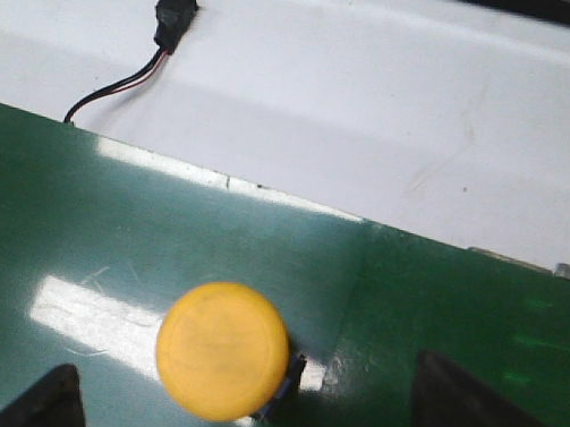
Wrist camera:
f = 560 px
In the wrist camera view, aligning the jaws with the small black connector @ [176, 13] takes a move of 4.5 centimeters left and 8.6 centimeters up.
The horizontal offset in the image from the tool tip to the yellow button is 0.9 centimeters left.
The remaining forward travel before the fingers are even with the small black connector @ [176, 13] is 27.4 centimeters.
